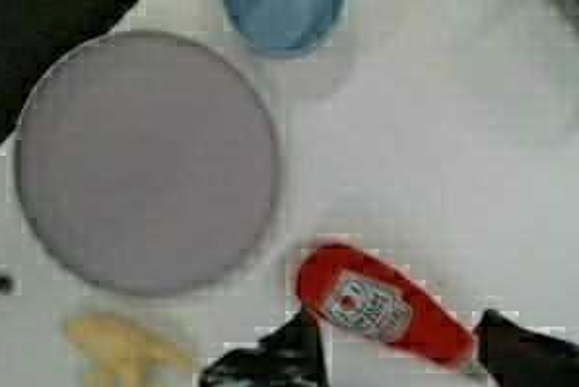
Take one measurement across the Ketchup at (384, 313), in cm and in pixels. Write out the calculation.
True span ≈ 6.6 cm
Opposite edges: (371, 340), (404, 276)
Span in the image = √((404 − 371)² + (340 − 276)²) = 72 px
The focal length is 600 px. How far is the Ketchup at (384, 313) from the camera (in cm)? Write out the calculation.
Distance from the camera = focal length × true span / span in the image = 600 × 6.6 / 72 = 55.0 cm
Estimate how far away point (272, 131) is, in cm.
57.7
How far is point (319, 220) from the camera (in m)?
0.581
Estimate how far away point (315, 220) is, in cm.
58.1
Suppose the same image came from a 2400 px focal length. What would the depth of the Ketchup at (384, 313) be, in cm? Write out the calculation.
Distance from the camera = focal length × true span / span in the image = 2400 × 6.6 / 72 = 220.0 cm
